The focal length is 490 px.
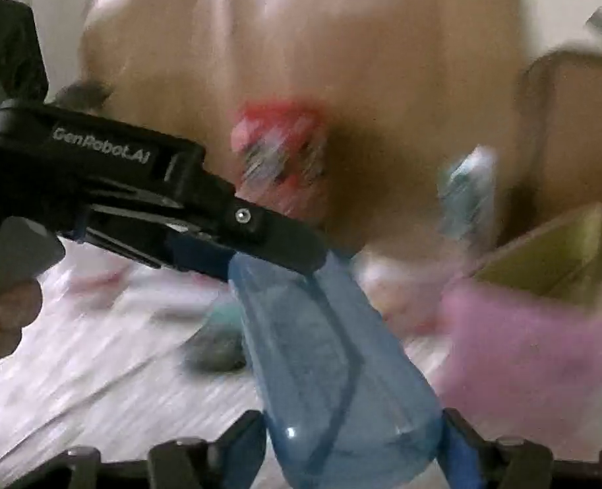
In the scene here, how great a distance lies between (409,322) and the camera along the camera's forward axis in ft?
1.10

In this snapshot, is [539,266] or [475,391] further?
[539,266]

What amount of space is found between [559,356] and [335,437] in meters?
0.14

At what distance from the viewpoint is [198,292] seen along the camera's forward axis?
39.5 cm

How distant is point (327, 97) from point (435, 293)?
39.8 centimetres

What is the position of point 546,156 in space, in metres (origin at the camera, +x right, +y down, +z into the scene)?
(0.277, -0.109, 0.508)

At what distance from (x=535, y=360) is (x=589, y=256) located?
11.77 inches

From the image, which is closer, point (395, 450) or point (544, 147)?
point (395, 450)

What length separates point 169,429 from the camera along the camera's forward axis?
252 millimetres

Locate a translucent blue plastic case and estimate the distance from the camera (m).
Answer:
[335,368], 0.122 m

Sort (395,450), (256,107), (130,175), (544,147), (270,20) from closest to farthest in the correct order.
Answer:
1. (395,450)
2. (130,175)
3. (544,147)
4. (256,107)
5. (270,20)

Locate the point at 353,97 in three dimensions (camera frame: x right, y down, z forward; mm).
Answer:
(66, -195, 627)

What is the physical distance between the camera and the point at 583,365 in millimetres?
188

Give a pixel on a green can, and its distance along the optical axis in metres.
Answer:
[471,196], 0.513 metres

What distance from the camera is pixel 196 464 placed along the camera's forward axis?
0.08 metres

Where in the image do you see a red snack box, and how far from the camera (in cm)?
[283, 150], 57.1 cm

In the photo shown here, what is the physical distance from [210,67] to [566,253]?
22.93 inches

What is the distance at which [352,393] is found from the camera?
114 millimetres

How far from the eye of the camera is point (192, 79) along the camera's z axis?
753 millimetres

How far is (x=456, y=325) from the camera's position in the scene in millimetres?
242
